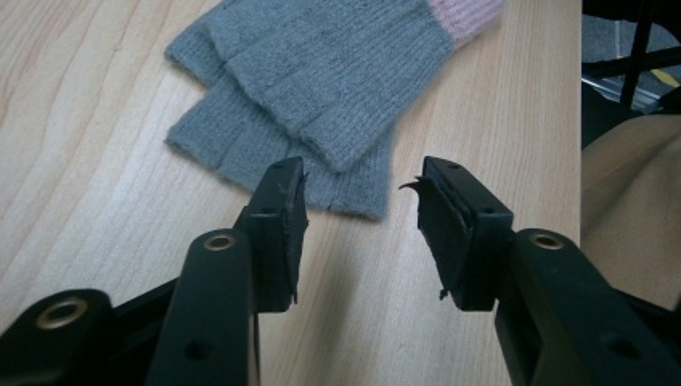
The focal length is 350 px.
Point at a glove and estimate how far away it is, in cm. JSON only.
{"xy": [228, 132], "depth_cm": 15.2}
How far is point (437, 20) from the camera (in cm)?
18.9
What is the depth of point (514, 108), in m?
0.186
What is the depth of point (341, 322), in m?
0.133
